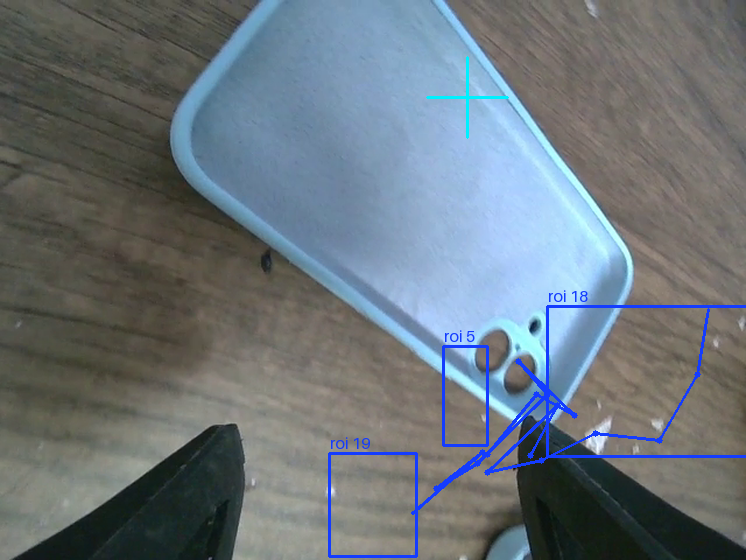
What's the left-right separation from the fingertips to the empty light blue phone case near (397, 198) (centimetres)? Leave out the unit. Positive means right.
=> 0.5
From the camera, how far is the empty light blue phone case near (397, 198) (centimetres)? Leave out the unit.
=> 13.1
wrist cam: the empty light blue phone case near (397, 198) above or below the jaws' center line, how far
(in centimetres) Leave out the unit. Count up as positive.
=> 3.9
